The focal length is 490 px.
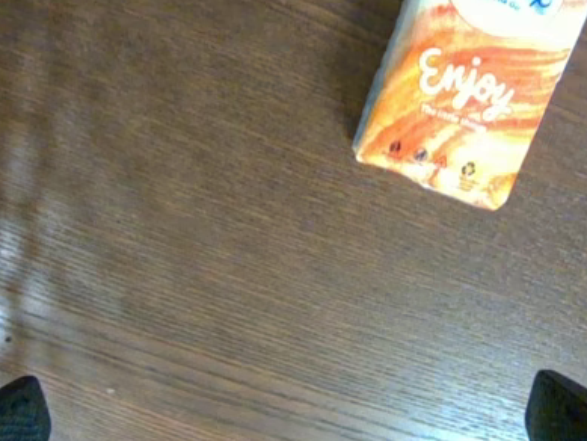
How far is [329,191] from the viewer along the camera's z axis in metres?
0.191

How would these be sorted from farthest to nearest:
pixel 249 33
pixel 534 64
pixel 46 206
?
1. pixel 46 206
2. pixel 249 33
3. pixel 534 64

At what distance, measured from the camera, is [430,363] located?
202 mm

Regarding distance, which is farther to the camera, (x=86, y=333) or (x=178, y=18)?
(x=86, y=333)

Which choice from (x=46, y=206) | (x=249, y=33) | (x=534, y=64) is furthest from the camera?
(x=46, y=206)

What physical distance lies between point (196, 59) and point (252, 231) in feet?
0.227

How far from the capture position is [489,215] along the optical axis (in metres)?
0.187

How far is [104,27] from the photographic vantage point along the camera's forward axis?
185 mm

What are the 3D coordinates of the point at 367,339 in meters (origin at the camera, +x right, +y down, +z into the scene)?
(0.031, 0.049, 0.203)

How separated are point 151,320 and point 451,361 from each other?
128mm

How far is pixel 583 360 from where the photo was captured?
0.196 meters

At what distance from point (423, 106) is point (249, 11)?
2.97 inches

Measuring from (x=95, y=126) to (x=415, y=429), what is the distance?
184mm

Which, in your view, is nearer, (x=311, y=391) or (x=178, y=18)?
(x=178, y=18)

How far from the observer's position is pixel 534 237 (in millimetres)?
188

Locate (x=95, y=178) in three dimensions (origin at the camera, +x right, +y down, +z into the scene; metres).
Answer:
(-0.080, -0.017, 0.199)

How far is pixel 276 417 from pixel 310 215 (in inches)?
3.64

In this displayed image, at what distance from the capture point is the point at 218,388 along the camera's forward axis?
0.214m

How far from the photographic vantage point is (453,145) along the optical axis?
153 mm

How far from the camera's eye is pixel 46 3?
186 mm

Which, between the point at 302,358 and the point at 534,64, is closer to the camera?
the point at 534,64

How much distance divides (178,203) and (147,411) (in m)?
0.098

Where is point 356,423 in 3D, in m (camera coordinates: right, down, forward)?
(0.027, 0.088, 0.212)
